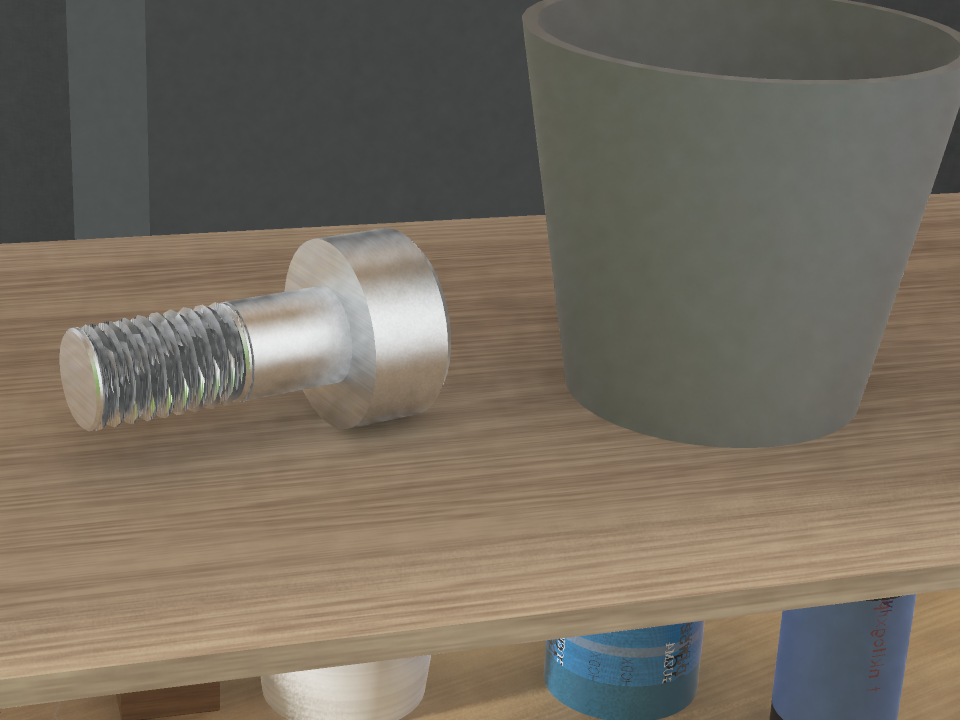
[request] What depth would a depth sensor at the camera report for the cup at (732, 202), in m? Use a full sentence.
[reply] The depth at the cup at (732, 202) is 0.342m.
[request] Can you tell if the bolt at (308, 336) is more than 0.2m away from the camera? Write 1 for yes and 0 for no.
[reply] 1
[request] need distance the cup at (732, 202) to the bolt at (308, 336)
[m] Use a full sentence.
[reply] Measured in 3D, the distance from the cup at (732, 202) to the bolt at (308, 336) is 0.083m.
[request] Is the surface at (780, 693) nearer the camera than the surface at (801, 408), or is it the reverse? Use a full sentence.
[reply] Of the surface at (780, 693) and the surface at (801, 408), the one in front from the camera's view is the surface at (801, 408).
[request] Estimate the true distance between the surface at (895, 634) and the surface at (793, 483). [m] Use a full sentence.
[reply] The distance separating the surface at (895, 634) and the surface at (793, 483) is roughly 0.287m.
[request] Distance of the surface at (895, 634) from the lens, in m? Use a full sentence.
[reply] The z-distance from the camera to the surface at (895, 634) is 0.624m.
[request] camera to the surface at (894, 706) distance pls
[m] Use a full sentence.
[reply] The depth of the surface at (894, 706) is 0.640m.
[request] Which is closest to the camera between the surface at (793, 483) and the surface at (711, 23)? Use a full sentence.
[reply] The nearer to the camera, of the surface at (793, 483) and the surface at (711, 23), is the surface at (793, 483).
